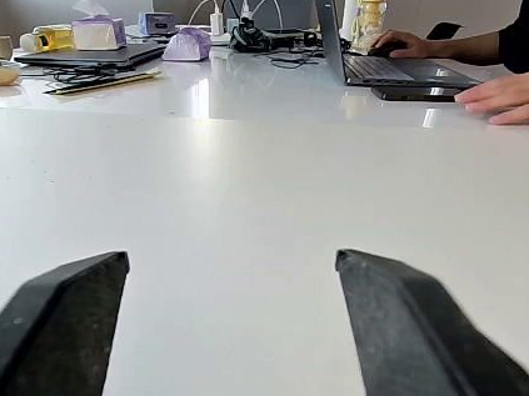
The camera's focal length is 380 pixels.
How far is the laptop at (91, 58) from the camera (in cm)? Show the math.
Real size: about 27.9 cm
Edge pixels: (27, 64), (163, 53)
Size in pixels = sqrt((163 - 27)^2 + (64 - 53)^2) = 136 px
Depth = focal length * real size / size in pixels = 380 * 27.9 / 136 = 78.0 cm
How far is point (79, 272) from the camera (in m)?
0.078
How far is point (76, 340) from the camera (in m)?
0.074
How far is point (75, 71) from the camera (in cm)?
67.3
